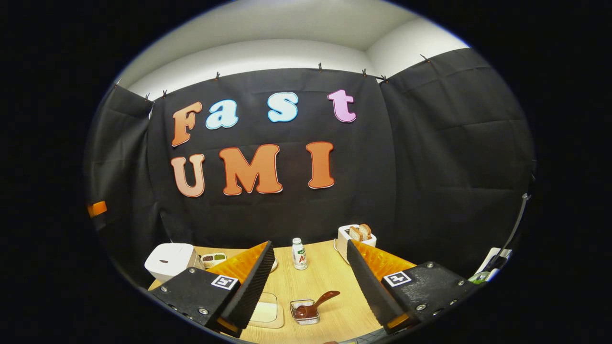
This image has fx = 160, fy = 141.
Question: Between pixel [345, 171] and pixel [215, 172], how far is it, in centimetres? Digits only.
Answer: 81.7

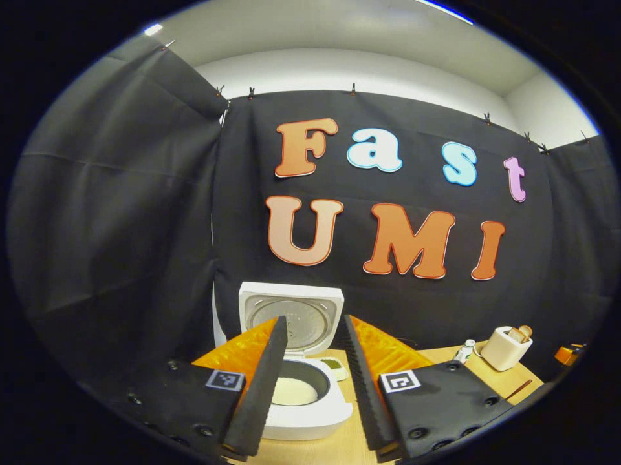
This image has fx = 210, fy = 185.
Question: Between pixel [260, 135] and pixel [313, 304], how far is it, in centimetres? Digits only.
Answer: 88.8

